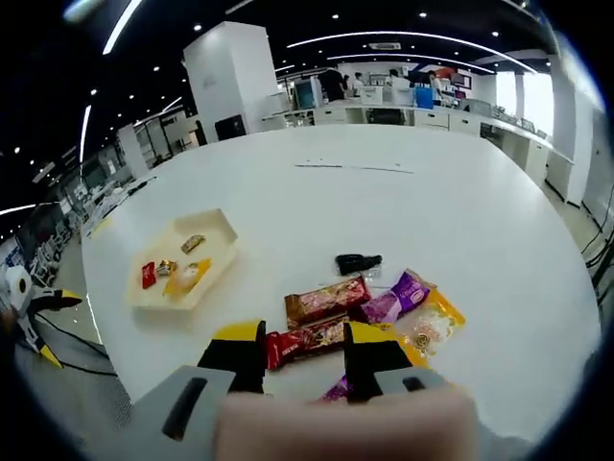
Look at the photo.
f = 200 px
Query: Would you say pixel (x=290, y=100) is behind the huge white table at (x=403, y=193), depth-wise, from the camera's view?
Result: yep
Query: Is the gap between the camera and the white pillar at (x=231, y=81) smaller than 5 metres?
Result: yep
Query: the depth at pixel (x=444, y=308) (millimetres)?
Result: 145
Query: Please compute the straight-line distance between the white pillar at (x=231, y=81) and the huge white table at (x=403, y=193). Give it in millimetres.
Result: 3040
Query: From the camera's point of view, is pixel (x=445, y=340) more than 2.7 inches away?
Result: yep
